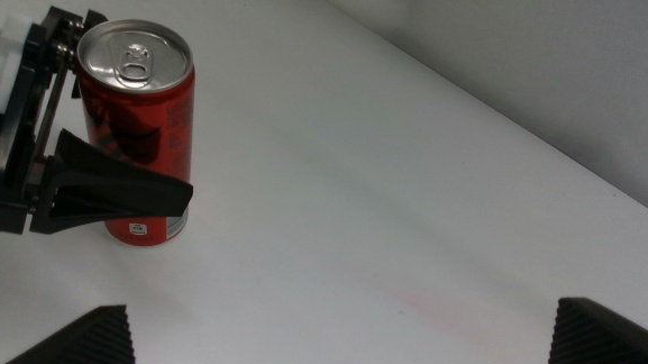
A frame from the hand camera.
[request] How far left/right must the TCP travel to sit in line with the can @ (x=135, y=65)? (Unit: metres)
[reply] left: 0.094 metres
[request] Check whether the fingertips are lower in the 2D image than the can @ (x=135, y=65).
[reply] yes
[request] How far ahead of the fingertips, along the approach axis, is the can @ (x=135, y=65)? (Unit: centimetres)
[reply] around 14.3 centimetres
